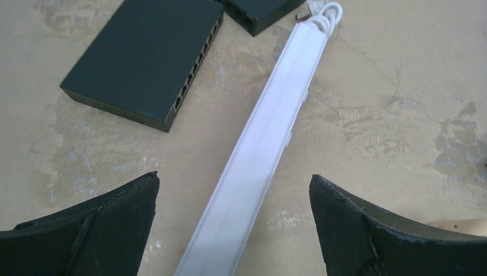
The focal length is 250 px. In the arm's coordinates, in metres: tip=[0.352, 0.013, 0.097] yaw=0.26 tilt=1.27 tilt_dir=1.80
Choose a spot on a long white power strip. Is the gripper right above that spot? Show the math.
Long white power strip: at (210, 259)
Going straight down, the gripper lands at: (234, 181)
Error right in the image ≈ -0.012 m
Error up in the image ≈ -0.043 m
Image right, in the arm's axes = (cos(yaw), sin(yaw)) = (cos(0.26), sin(0.26)) = (0.966, 0.257)
Image up, in the arm's axes = (-sin(yaw), cos(yaw)) = (-0.257, 0.966)
Move = error right × image right + error up × image up = -0.012 × (0.966, 0.257) + (-0.043) × (-0.257, 0.966) = (-0.001, -0.045) m
Goal = tip + move = (0.352, 0.013) + (-0.001, -0.045) = (0.351, -0.032) m
Distance to move = √((-0.001)² + (-0.045)²) = 0.045 m
Lined up (within 0.02 m)? 0.045 ≥ 0.02, so no
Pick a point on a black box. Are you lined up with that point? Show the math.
Black box: at (131, 76)
Going straight down, the gripper lands at: (234, 181)
Error right in the image ≈ -0.096 m
Error up in the image ≈ 0.109 m
Image right, in the arm's axes = (cos(yaw), sin(yaw)) = (cos(0.26), sin(0.26)) = (0.966, 0.257)
Image up, in the arm's axes = (-sin(yaw), cos(yaw)) = (-0.257, 0.966)
Move = error right × image right + error up × image up = -0.096 × (0.966, 0.257) + 0.109 × (-0.257, 0.966) = (-0.121, 0.081) m
Goal = tip + move = (0.352, 0.013) + (-0.121, 0.081) = (0.231, 0.094) m
Distance to move = √((-0.121)² + 0.081²) = 0.146 m
Lined up (within 0.02 m)? 0.146 ≥ 0.02, so no
